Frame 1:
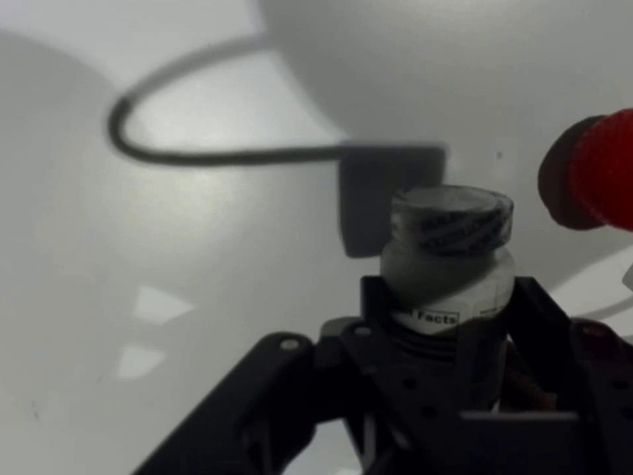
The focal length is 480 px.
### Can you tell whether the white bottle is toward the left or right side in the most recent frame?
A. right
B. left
A.

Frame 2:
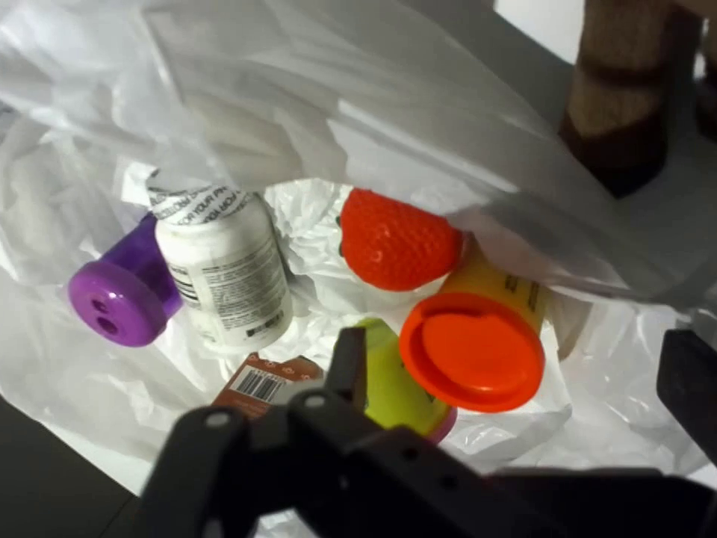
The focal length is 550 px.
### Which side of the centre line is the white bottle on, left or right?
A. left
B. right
A.

